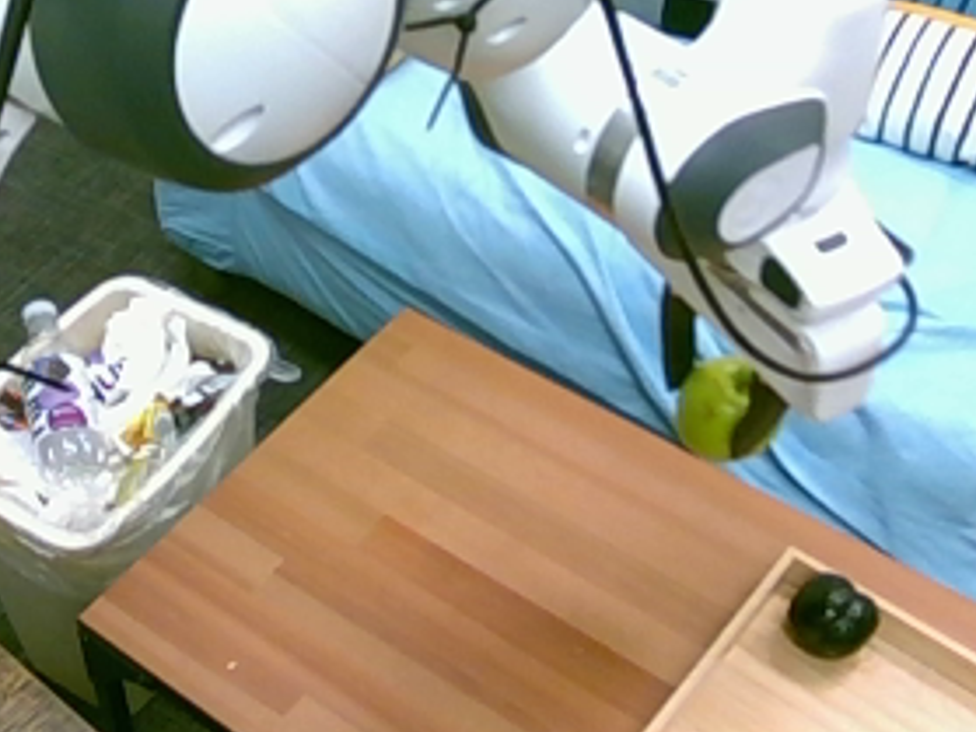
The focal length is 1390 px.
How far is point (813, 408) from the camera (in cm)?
79.9
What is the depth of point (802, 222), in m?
0.76
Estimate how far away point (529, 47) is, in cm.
51.4
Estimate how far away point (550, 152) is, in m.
0.72
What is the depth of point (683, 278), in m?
0.88
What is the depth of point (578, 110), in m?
0.70
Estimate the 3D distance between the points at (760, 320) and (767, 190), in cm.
15.8
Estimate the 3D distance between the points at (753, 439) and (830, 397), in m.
0.11
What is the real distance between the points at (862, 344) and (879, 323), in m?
0.01
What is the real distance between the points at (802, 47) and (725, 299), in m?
0.21
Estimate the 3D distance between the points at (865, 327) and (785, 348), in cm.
5.2
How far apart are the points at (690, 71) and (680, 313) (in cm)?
26.9
